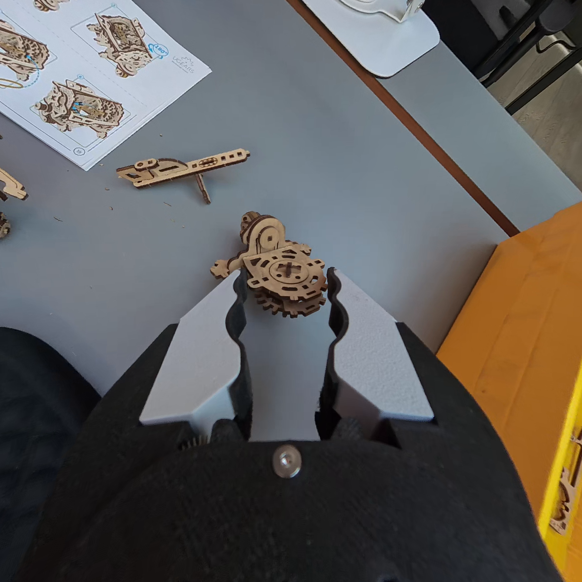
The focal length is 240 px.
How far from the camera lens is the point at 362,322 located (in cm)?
9.3

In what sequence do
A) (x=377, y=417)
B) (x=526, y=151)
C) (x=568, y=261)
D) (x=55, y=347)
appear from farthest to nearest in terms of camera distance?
(x=526, y=151) > (x=568, y=261) > (x=55, y=347) > (x=377, y=417)

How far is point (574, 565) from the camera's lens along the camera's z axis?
0.645ft

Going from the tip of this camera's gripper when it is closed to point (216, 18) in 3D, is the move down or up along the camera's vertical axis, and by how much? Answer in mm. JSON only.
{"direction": "up", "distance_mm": 243}

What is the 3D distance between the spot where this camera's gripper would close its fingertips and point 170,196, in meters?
0.11

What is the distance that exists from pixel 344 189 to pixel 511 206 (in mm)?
223

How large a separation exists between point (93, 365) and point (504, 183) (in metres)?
0.44

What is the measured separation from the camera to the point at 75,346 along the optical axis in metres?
0.14

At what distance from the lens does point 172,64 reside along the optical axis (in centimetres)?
20.5

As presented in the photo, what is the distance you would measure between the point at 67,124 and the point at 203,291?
149 millimetres

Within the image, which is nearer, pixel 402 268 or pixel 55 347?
pixel 55 347

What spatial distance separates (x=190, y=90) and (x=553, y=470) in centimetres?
32.0

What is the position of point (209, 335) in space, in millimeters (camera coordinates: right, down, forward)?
(-29, 16, 87)

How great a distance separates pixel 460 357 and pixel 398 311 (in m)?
0.06

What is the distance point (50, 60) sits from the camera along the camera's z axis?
0.17m

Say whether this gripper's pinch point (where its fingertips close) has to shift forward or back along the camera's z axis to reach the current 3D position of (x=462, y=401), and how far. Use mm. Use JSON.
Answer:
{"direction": "back", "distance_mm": 88}

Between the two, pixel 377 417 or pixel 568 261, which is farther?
pixel 568 261

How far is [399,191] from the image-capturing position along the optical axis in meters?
0.25

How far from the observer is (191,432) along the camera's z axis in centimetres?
6.3

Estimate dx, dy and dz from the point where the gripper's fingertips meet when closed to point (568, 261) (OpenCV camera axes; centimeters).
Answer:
(18.9, -0.7, 1.2)

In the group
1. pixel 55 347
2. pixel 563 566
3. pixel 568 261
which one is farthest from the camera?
pixel 563 566

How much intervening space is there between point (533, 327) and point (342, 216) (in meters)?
0.15

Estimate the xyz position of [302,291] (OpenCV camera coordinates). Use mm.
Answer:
(6, 0, 136)

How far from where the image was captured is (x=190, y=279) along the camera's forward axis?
0.561 ft

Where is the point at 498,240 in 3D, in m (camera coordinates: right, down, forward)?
(0.230, -0.056, 0.271)

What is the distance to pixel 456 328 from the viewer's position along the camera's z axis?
215mm
